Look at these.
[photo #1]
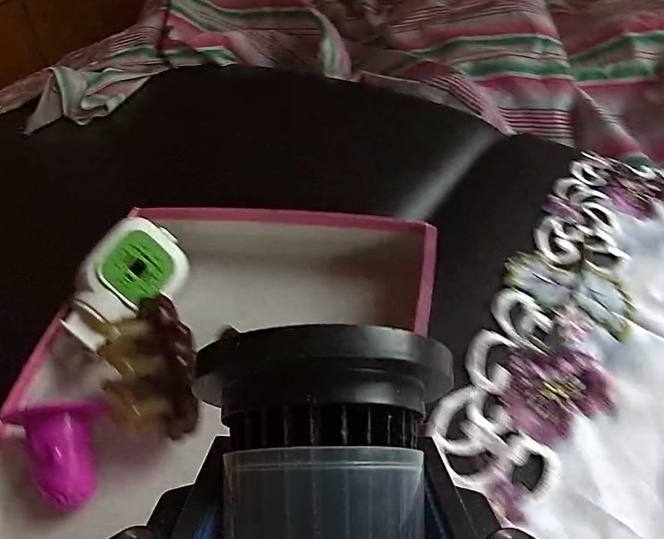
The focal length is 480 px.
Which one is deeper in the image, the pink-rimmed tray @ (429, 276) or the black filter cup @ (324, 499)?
the pink-rimmed tray

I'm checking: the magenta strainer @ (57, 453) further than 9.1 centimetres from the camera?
yes

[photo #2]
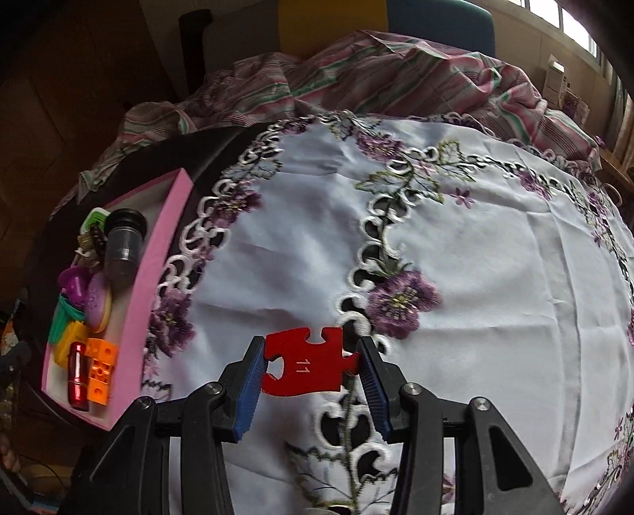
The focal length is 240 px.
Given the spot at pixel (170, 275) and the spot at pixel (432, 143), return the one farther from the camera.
the spot at pixel (432, 143)

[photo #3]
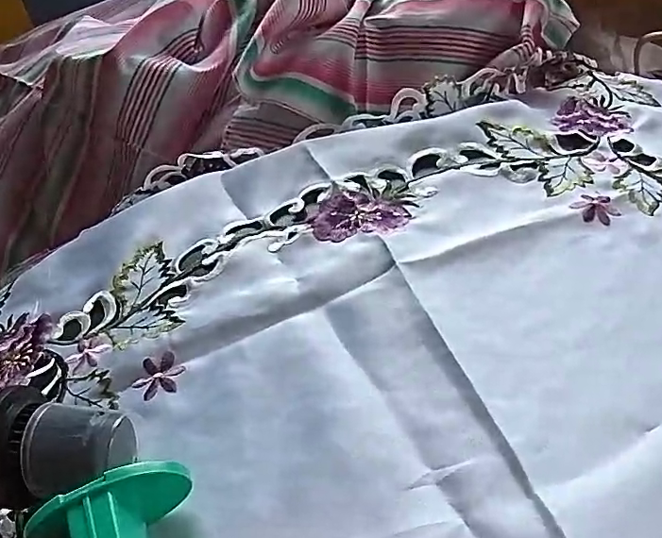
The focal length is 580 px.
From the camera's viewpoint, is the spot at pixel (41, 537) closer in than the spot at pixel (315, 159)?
yes

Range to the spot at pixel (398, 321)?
28.1 centimetres

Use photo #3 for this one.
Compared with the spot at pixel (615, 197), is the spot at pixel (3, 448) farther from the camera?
no

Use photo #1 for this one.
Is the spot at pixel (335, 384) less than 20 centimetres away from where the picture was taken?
yes

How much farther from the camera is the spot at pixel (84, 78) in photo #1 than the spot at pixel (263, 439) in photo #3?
27.7 centimetres

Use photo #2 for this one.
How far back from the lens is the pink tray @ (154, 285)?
19.9 centimetres

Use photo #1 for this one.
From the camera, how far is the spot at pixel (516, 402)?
20.6 centimetres

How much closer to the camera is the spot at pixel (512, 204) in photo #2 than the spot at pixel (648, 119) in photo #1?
23.9 centimetres

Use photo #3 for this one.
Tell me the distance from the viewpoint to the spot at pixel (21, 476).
20.9 centimetres

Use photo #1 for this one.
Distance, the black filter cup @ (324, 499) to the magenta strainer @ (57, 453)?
15.6 centimetres

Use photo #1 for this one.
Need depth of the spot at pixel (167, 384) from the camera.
18.0 centimetres

